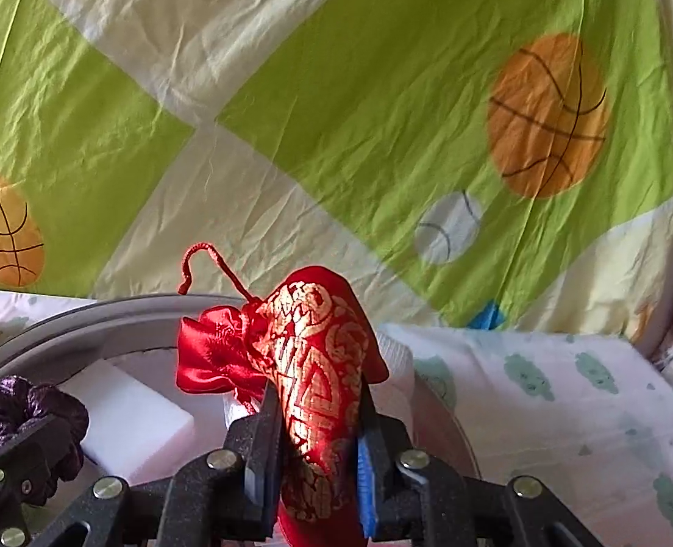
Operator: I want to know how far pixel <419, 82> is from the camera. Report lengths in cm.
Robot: 27.3 cm
